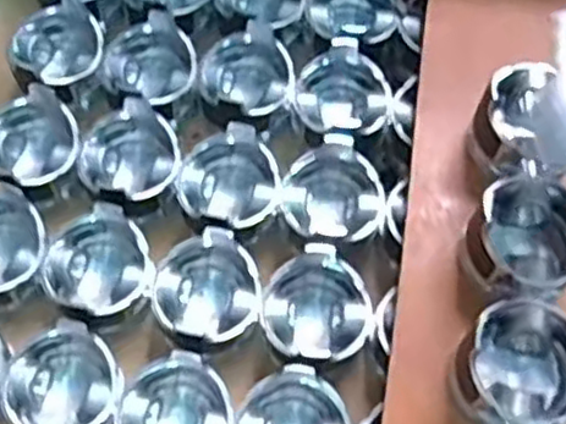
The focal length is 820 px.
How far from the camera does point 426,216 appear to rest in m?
0.651

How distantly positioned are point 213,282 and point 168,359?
9.5cm

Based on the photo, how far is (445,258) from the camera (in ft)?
2.079

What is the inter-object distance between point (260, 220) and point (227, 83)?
15.2 centimetres

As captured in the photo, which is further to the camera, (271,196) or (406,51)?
(406,51)

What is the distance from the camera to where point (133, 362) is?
2.225 ft

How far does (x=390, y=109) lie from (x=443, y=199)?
0.377 ft

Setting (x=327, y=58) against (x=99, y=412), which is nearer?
(x=99, y=412)

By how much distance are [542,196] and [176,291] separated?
0.953 ft

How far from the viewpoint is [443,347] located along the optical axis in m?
0.599

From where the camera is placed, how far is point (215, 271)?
683 mm

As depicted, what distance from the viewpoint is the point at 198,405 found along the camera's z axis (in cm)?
63.6

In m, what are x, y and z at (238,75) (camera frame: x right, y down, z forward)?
(-0.041, -0.127, 0.761)

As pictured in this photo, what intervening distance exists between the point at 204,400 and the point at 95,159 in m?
0.226

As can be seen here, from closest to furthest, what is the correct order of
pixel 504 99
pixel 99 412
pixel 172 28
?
pixel 99 412 → pixel 504 99 → pixel 172 28

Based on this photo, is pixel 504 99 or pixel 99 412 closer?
pixel 99 412

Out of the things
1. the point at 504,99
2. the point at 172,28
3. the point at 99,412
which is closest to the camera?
the point at 99,412

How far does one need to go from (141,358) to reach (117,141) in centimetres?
19.3

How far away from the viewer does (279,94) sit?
2.389 ft

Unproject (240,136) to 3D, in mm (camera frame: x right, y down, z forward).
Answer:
(-35, -62, 671)

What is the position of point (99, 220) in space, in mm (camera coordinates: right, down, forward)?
(-156, 7, 690)

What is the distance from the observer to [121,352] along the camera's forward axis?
67.9 centimetres

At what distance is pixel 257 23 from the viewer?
730 millimetres
